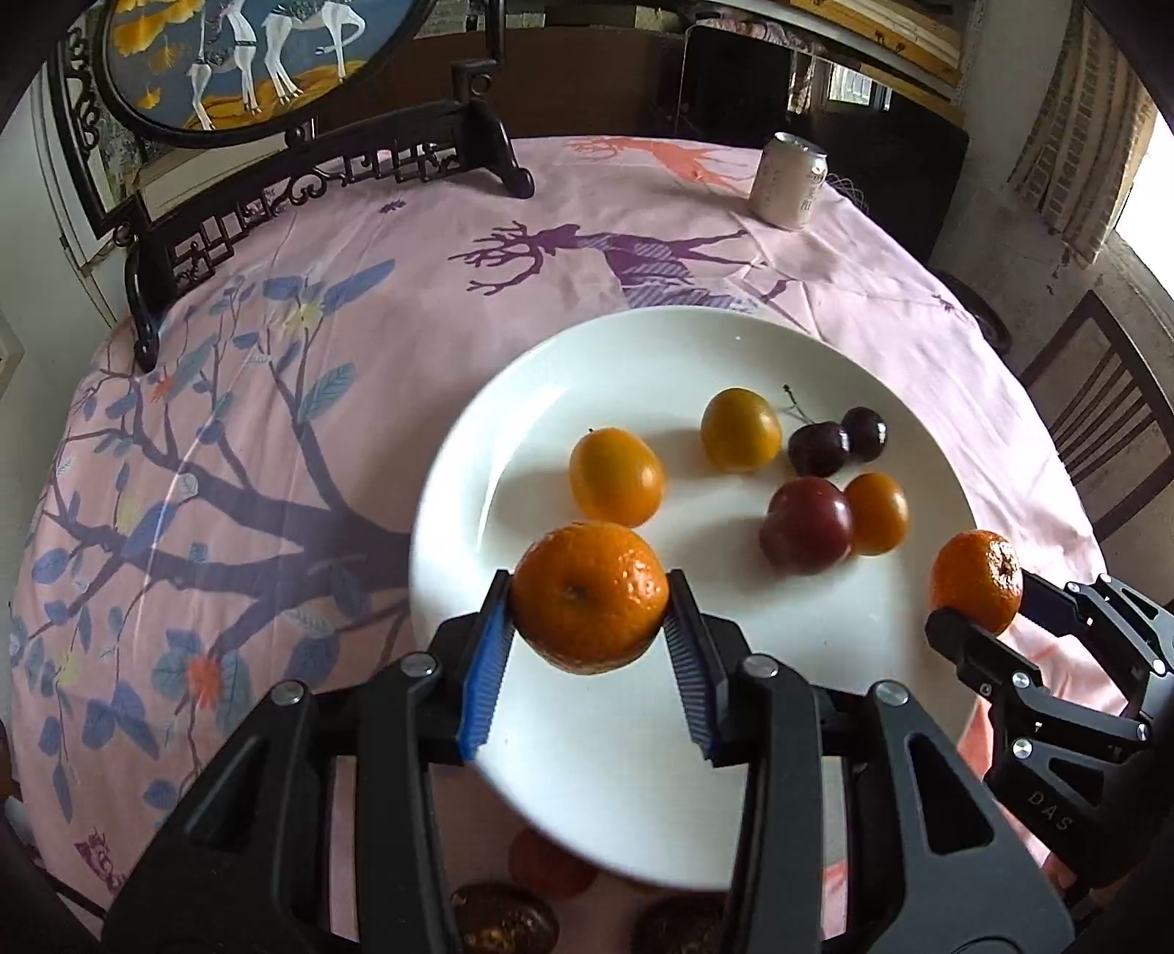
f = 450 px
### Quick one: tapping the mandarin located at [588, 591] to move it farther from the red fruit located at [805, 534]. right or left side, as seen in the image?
right

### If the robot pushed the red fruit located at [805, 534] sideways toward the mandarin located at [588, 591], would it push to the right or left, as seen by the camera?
left

